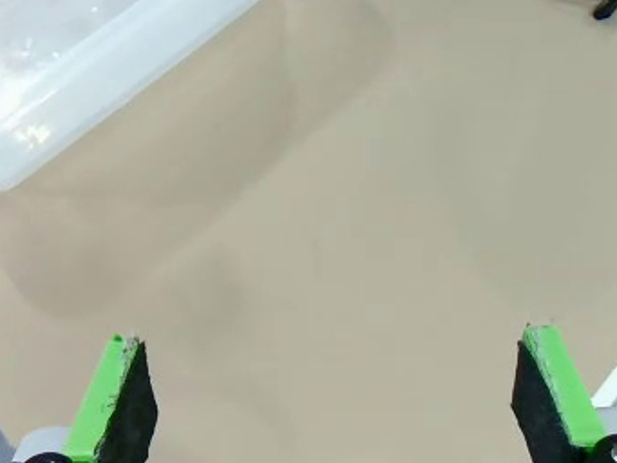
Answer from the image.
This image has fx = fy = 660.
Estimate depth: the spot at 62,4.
465 millimeters
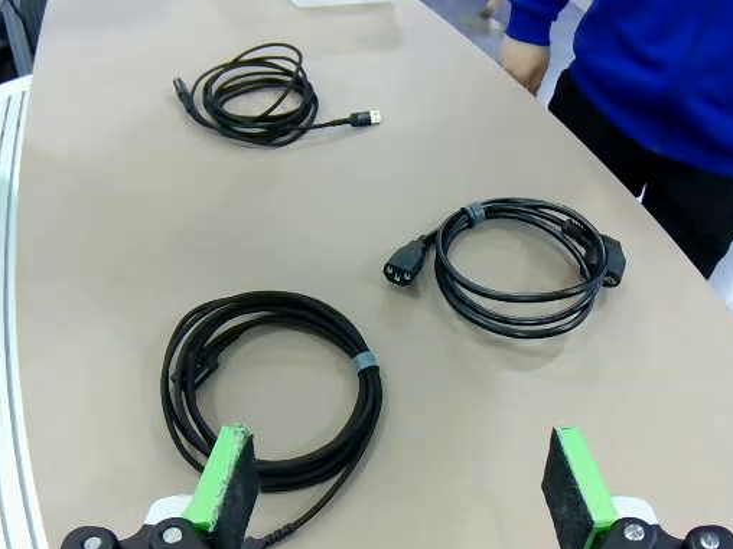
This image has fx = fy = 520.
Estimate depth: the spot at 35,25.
1648 millimeters
